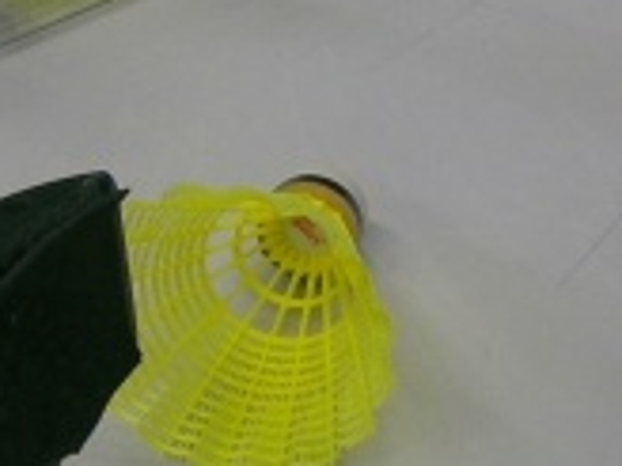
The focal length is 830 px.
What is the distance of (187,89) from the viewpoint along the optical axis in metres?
0.313

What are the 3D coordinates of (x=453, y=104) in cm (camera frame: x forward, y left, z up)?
(28.2, -5.0, 4.5)

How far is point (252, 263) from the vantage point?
21.1 centimetres

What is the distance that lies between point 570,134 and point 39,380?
0.706 feet

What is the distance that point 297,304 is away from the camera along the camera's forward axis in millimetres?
207

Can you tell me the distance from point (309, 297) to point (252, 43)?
6.29 inches

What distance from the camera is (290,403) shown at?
0.618ft

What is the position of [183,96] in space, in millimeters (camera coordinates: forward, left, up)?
(310, 45, 50)

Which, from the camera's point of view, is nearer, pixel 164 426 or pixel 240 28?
pixel 164 426

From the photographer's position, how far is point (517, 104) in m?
0.277

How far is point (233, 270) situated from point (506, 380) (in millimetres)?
73

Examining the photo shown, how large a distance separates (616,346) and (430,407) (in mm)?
47

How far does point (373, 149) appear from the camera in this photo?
267 mm

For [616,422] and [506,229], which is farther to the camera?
[506,229]

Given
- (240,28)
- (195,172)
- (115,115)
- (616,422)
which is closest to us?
(616,422)

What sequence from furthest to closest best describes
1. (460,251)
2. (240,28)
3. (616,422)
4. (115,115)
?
(240,28), (115,115), (460,251), (616,422)

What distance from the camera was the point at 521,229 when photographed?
0.227 meters

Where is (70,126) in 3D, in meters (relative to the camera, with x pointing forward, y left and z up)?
(0.302, 0.081, 0.037)

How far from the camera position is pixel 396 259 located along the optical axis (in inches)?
8.83

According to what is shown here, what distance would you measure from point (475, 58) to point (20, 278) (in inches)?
10.14

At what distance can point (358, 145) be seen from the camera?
10.59 inches

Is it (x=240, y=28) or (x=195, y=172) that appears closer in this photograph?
(x=195, y=172)

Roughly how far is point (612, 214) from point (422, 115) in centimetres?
7.9
